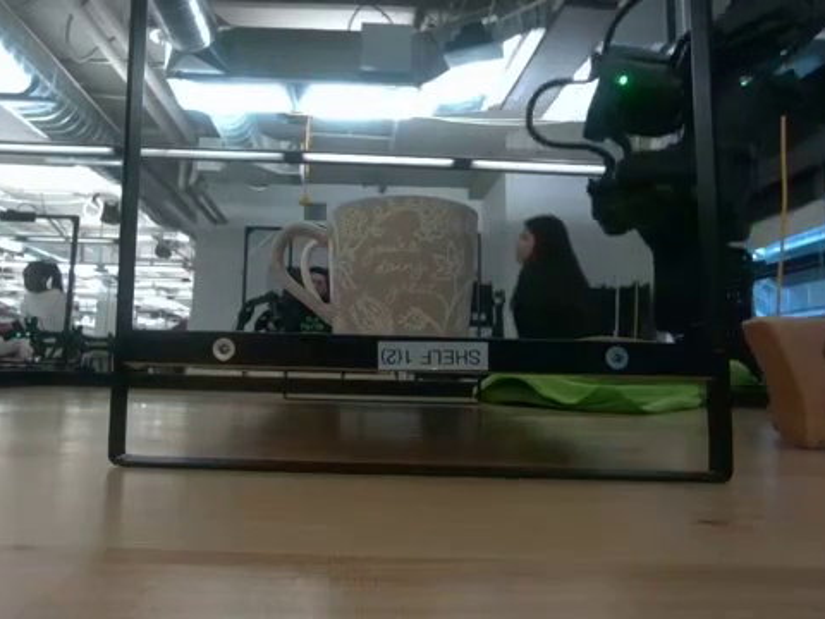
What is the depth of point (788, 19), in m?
0.41
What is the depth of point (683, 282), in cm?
41.1
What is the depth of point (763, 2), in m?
0.41
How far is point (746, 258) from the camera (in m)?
0.45
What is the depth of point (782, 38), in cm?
41.2
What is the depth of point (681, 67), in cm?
44.1
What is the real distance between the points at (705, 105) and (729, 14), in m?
0.07
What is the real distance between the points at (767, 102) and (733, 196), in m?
0.09
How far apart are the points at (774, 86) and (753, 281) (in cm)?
14.9
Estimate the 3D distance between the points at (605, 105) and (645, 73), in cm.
3.6
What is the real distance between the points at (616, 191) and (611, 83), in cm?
11.2
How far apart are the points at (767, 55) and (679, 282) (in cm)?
18.9
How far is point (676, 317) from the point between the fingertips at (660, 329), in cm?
1.4
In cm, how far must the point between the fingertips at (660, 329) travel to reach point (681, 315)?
1.7
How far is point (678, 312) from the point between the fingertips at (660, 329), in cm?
1.9
